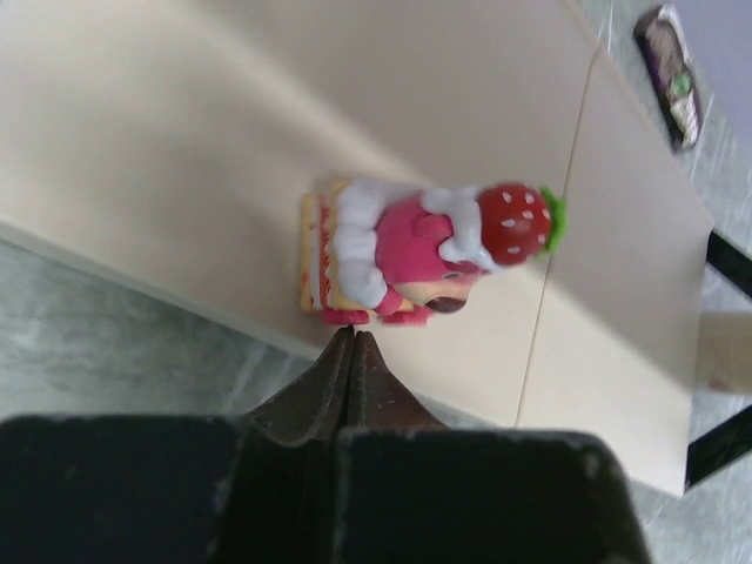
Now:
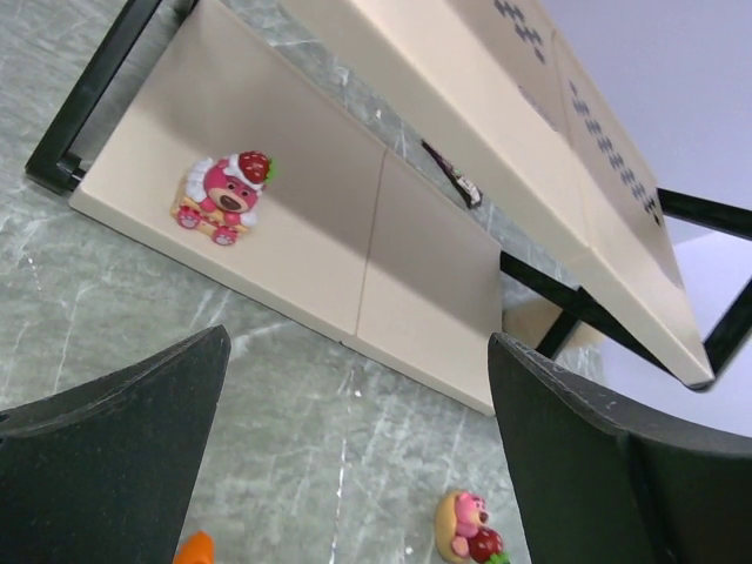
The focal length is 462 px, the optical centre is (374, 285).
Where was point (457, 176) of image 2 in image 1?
[673, 99]
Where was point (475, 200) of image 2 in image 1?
[689, 139]
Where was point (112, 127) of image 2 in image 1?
out of view
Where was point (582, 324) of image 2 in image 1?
out of view
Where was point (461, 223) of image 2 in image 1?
[675, 187]
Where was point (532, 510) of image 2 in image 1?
on the gripper
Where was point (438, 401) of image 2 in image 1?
hidden
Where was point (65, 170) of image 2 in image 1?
out of view
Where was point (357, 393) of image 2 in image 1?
hidden
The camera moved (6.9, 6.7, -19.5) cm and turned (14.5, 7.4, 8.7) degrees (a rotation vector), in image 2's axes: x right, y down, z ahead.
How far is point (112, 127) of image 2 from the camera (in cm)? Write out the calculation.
In image 1: out of view, so can't triangulate
Depth ≈ 33.1 cm
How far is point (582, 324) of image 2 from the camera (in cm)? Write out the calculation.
In image 1: out of view, so can't triangulate
Depth ≈ 55.4 cm
